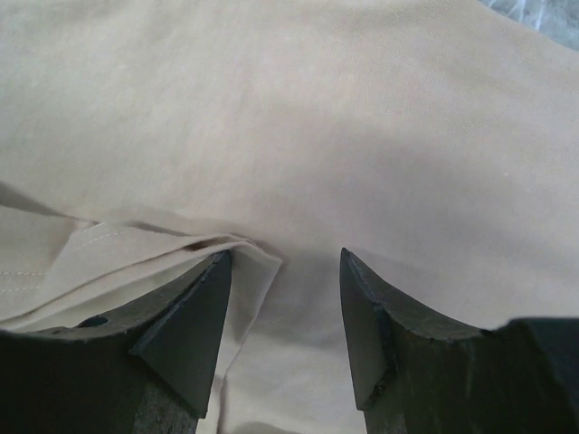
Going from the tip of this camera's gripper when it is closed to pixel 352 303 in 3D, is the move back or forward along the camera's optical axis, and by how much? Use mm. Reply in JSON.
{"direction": "back", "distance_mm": 37}

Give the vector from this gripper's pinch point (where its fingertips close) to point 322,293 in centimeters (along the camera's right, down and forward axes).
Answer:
(1.7, 1.7, 1.3)

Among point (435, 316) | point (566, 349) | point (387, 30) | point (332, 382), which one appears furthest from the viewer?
point (332, 382)

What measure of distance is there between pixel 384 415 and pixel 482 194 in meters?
0.12

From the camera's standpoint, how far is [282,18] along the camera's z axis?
146 mm

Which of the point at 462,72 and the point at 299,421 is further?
the point at 299,421

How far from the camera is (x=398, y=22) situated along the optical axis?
0.15 metres

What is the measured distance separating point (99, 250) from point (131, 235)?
1.5 centimetres

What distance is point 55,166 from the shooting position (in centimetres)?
15.2

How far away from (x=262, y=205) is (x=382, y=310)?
0.277 ft

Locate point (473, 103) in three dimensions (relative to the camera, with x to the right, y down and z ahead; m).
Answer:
(0.076, -0.048, 0.152)

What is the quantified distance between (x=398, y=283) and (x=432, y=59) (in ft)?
0.32

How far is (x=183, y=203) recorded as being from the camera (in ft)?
0.51

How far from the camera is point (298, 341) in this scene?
165mm

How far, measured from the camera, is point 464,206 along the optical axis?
0.520 ft

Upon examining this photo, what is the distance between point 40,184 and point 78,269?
0.135 ft

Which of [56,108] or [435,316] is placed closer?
[435,316]

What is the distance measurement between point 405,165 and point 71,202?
14.7 centimetres

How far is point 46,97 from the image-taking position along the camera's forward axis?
0.484 feet

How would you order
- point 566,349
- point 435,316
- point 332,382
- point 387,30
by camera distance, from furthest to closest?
point 332,382, point 387,30, point 435,316, point 566,349

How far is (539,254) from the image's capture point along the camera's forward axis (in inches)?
6.41

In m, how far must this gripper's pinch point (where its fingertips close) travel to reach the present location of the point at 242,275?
0.02

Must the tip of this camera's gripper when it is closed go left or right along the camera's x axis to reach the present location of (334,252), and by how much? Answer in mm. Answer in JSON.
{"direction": "right", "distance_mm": 22}

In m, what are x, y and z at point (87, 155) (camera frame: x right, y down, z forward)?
(-0.090, -0.026, 0.151)

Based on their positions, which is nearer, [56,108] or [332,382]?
[56,108]

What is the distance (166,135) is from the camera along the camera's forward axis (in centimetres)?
15.1

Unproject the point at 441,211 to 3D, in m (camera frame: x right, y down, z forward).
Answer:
(0.064, -0.002, 0.159)
